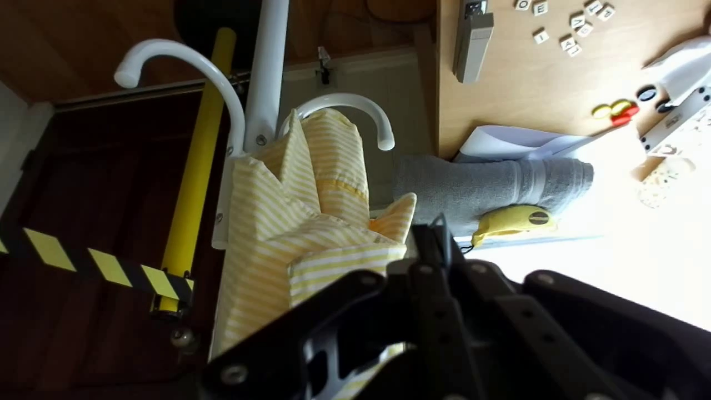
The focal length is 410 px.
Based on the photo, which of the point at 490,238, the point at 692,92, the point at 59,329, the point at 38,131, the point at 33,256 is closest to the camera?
the point at 33,256

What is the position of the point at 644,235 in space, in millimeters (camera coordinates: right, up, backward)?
(740, -86, -1059)

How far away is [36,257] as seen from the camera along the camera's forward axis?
674 millimetres

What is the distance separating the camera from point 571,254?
1.067 m

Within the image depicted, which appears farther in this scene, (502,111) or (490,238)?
(490,238)

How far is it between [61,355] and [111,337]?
5.80 inches

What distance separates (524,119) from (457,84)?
0.571ft

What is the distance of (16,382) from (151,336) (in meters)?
0.392

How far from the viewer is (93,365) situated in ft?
3.714

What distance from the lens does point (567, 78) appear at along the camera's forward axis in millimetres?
712

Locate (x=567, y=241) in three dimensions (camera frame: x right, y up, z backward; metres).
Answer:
(0.554, -0.104, -1.084)

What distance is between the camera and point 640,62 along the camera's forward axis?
68.6 cm

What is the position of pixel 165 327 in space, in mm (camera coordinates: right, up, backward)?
(-546, -354, -1154)

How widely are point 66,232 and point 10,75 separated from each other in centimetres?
73.5

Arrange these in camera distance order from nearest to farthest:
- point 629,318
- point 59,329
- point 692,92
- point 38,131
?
point 629,318 → point 692,92 → point 59,329 → point 38,131

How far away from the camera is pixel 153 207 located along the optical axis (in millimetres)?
1433

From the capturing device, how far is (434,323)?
94 millimetres

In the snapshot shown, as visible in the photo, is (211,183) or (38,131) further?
(38,131)

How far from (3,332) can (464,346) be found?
1.604m

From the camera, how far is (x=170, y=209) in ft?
4.645

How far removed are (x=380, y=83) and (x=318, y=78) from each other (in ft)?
0.831

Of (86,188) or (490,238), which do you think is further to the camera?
(86,188)

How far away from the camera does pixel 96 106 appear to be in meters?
1.746
